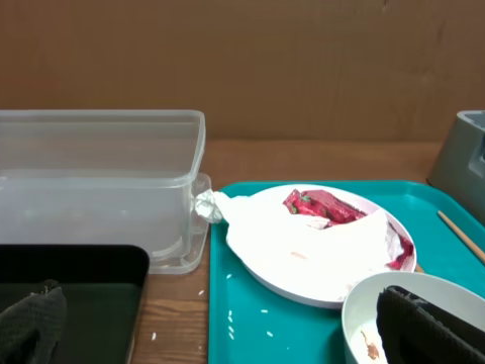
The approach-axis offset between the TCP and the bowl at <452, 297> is 11 cm.
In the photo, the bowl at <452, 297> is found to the right of the gripper.
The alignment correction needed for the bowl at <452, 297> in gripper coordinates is 17 cm right and 11 cm down.
